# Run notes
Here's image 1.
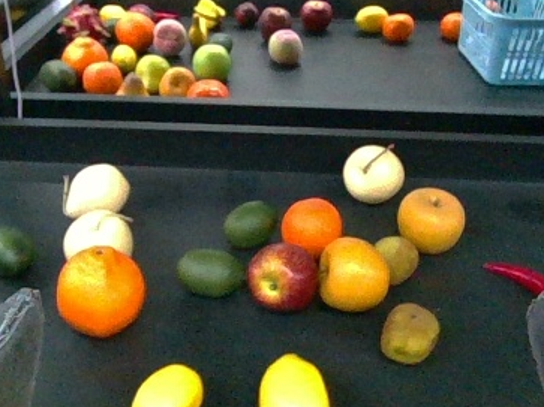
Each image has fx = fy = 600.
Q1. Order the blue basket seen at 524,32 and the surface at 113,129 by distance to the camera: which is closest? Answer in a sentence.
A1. Of the blue basket seen at 524,32 and the surface at 113,129, the one in front from the camera's view is the surface at 113,129.

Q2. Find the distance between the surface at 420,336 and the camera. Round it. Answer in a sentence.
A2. In camera coordinates, the surface at 420,336 has a depth of 63 cm.

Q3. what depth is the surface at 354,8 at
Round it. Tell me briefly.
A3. The scene depth at the surface at 354,8 is 173 cm.

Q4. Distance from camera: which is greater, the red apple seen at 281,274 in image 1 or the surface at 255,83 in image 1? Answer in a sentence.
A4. Between the red apple seen at 281,274 in image 1 and the surface at 255,83 in image 1, the one lying at greater depth is the surface at 255,83 in image 1.

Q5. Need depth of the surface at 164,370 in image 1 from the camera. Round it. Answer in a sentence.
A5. In camera coordinates, the surface at 164,370 in image 1 has a depth of 58 cm.

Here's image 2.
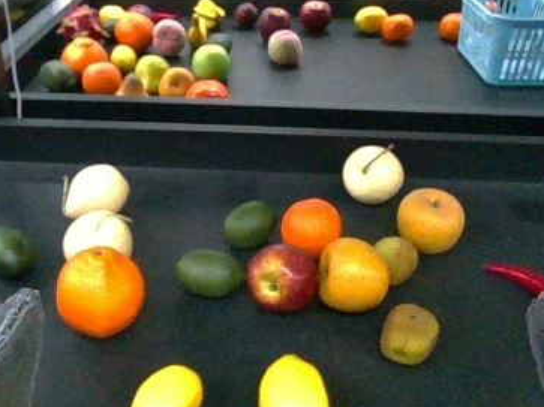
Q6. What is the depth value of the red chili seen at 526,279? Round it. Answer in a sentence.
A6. The scene depth at the red chili seen at 526,279 is 75 cm.

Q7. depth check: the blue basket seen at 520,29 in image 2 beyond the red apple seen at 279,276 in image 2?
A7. Yes

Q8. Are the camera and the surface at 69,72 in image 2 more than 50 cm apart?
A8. Yes

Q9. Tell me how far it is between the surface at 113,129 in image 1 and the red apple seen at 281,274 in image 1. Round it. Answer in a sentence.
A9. Measured point to point, the surface at 113,129 in image 1 and the red apple seen at 281,274 in image 1 are 43 cm apart.

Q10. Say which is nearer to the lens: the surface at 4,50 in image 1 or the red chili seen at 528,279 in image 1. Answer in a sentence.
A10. Depth-wise, of the surface at 4,50 in image 1 and the red chili seen at 528,279 in image 1, the nearer is the red chili seen at 528,279 in image 1.

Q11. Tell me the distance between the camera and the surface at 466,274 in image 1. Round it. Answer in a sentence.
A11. The distance between the lens and the surface at 466,274 in image 1 is 77 cm.

